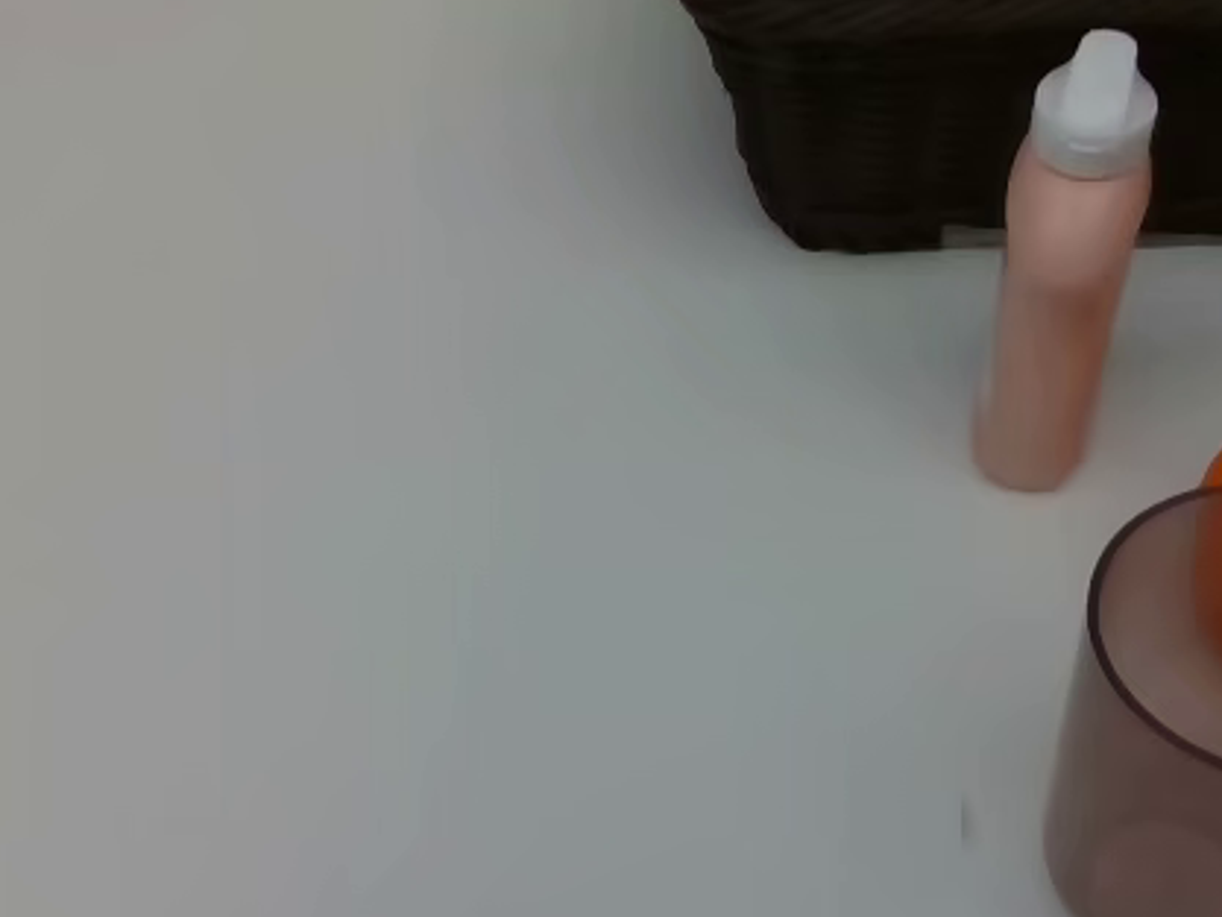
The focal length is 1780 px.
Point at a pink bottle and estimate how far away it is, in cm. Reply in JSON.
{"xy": [1082, 165], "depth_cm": 41.1}
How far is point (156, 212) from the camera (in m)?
0.55
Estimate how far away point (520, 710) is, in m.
0.45
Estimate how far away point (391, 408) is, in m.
0.50
